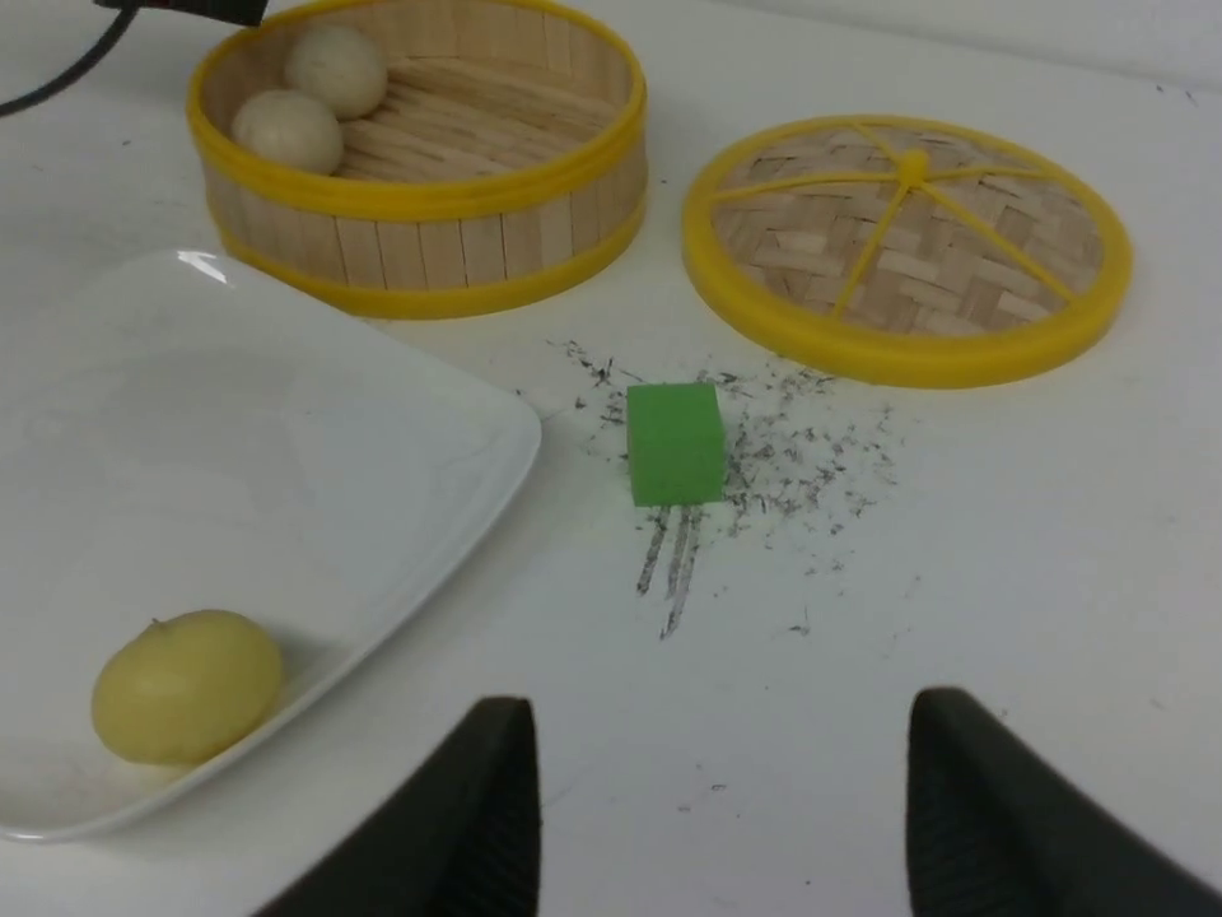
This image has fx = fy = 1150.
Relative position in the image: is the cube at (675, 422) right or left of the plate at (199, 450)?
Right
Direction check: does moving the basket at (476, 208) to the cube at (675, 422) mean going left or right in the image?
Right
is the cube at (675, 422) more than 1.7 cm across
Yes
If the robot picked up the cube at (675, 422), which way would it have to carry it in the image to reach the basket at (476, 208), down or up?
Up
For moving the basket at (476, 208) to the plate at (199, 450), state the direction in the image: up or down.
Down
